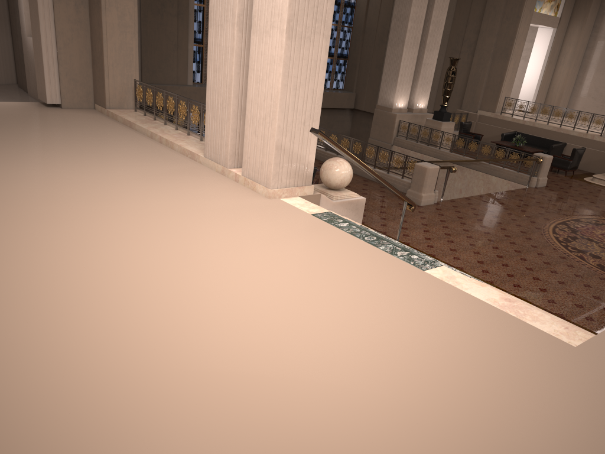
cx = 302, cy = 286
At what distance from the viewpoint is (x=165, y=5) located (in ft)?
57.4

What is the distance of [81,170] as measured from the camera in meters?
6.96

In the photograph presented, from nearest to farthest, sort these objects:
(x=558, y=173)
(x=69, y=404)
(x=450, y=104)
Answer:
(x=69, y=404) → (x=558, y=173) → (x=450, y=104)

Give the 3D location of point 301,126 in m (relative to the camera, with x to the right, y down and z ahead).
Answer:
(-0.01, -2.05, 6.65)

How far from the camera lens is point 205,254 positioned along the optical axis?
4.96 meters

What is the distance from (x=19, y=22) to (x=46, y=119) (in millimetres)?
6909

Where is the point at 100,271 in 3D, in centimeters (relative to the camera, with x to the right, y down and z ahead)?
(-171, -13, 439)

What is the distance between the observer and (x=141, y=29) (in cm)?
1736

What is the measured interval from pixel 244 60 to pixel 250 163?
1359 mm

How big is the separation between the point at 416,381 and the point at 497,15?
1900 cm

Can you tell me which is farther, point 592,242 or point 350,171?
point 592,242

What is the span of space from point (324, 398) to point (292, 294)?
4.54ft

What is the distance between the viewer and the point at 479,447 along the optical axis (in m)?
2.99

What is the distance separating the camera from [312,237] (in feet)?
18.8

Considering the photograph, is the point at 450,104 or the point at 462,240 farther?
the point at 450,104

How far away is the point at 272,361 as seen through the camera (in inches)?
138

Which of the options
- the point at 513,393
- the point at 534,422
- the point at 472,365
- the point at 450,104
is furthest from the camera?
the point at 450,104

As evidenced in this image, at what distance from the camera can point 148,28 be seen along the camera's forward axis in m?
17.5

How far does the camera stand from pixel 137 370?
10.6 ft

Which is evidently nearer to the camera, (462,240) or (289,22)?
(289,22)

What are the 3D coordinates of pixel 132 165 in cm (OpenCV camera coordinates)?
(-244, -173, 746)

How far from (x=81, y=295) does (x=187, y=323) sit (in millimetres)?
899

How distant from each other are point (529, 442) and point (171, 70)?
18.7 meters
